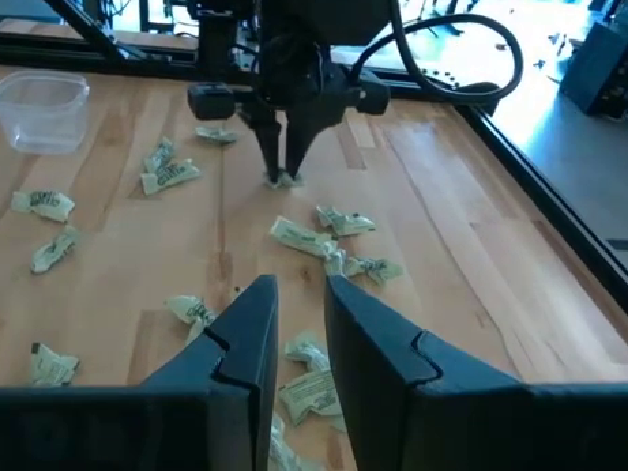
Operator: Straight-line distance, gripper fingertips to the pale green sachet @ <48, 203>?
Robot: 34.0 cm.
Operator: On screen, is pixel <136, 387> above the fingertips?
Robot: No.
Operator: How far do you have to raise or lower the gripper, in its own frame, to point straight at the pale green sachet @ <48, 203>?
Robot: 6.2 cm down.
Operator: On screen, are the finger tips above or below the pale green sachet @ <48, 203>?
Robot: Below.
